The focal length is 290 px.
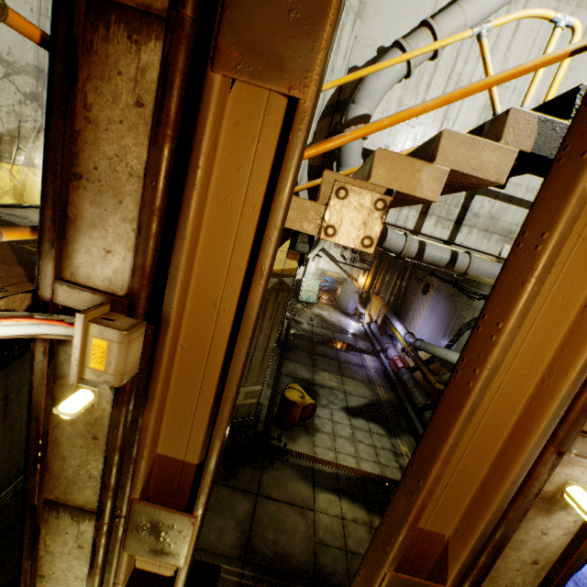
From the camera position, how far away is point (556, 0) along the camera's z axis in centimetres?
578

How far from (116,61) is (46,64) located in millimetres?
3269

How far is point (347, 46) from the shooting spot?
19.9 feet

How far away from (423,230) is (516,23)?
4.32 meters

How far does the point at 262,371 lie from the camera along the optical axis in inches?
322

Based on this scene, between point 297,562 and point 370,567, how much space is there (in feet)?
18.3

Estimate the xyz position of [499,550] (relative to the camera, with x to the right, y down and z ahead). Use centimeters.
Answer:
(132, 165, 188)

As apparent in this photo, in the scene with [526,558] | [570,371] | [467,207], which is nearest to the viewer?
[570,371]

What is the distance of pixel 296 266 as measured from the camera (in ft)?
24.5

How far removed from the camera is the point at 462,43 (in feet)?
19.8

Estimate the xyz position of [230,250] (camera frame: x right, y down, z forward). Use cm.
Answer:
(-35, -24, 166)

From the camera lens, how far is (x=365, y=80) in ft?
17.4

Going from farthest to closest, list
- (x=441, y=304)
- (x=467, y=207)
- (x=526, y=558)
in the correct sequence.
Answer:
1. (x=441, y=304)
2. (x=467, y=207)
3. (x=526, y=558)

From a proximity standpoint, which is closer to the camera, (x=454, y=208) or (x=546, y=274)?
(x=546, y=274)

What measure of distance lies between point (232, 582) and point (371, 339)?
16495 mm

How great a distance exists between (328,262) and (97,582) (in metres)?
23.6

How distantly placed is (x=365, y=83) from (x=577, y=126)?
4.87 meters

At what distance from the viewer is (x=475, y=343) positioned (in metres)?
1.70

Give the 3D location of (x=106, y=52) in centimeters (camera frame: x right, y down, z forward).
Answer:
(-87, -112, 137)

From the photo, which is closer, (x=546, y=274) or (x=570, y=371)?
(x=546, y=274)

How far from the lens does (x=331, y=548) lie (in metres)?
6.71

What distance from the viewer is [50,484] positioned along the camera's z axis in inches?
80.2

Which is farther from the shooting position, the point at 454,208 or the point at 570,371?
the point at 454,208
